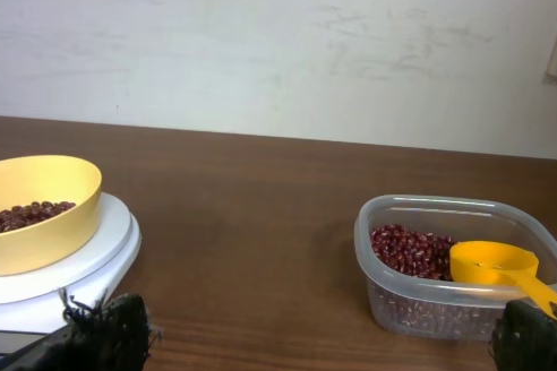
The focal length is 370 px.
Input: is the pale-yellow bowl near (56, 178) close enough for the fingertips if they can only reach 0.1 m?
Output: No
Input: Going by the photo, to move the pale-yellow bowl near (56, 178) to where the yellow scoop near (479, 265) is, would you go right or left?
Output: Right
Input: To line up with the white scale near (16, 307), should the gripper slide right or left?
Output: Left
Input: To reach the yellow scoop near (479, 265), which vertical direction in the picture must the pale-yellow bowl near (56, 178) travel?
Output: Down
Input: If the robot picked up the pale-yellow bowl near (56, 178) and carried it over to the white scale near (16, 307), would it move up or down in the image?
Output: Down
